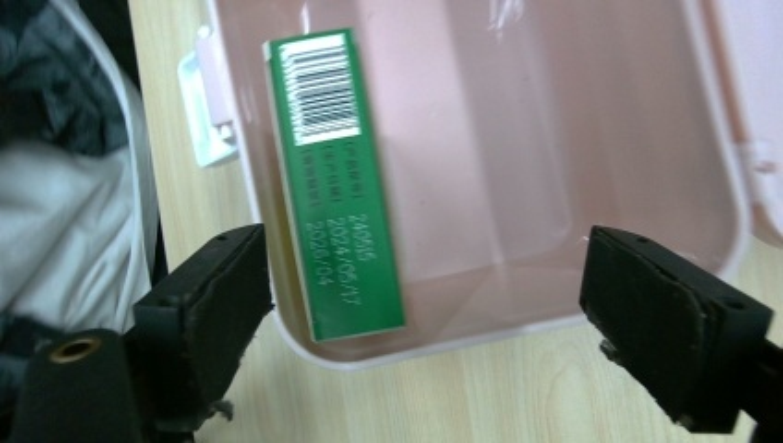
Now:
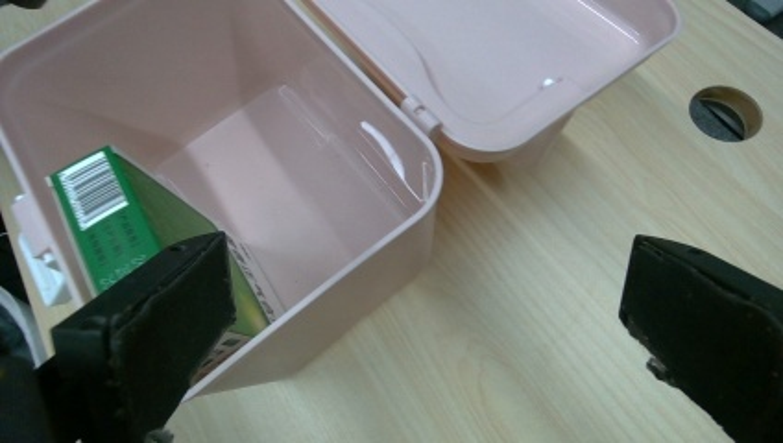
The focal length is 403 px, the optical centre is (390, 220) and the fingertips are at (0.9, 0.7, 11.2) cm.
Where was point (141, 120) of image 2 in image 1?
out of view
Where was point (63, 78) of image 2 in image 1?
out of view
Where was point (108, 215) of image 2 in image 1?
[332, 138]
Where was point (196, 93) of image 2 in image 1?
out of view
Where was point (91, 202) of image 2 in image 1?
[315, 109]
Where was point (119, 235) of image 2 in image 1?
[340, 173]
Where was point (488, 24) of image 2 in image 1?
out of view
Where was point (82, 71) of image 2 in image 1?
out of view
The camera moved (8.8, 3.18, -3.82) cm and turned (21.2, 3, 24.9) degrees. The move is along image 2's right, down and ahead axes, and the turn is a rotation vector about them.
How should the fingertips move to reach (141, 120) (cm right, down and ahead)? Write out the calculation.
Same point in image 1: out of view, so can't triangulate
Depth by eye ≈ 28.8 cm
Right of the camera ≈ -18.0 cm
Down from the camera ≈ -7.2 cm
From the fingertips = (right, down, depth) − fingertips = (-18.0, -7.2, 28.8) − (0.9, 0.7, 11.2) = (-18.9, -7.9, 17.6) cm
If I closed now, would that point be between the fingertips? no
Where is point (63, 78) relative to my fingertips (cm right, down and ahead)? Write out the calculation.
Same point in image 1: out of view, so can't triangulate
Depth by eye ≈ 23.5 cm
Right of the camera ≈ -19.3 cm
Down from the camera ≈ -8.4 cm
From the fingertips = (right, down, depth) − fingertips = (-19.3, -8.4, 23.5) − (0.9, 0.7, 11.2) = (-20.2, -9.1, 12.3) cm
If I closed now, would that point be between the fingertips? no
